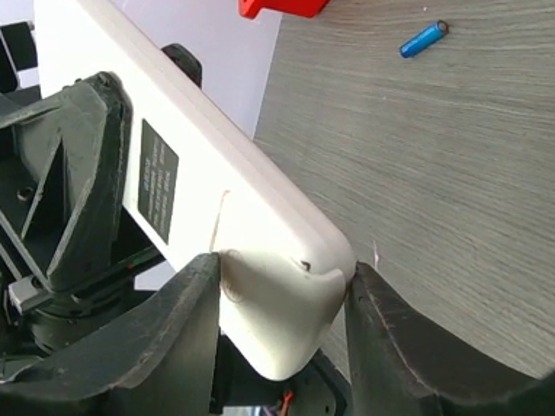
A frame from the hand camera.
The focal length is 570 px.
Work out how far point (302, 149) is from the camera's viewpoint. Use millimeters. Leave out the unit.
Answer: 570
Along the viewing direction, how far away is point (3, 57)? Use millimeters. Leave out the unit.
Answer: 269
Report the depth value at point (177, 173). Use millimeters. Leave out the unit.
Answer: 146
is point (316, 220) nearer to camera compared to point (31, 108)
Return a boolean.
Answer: True
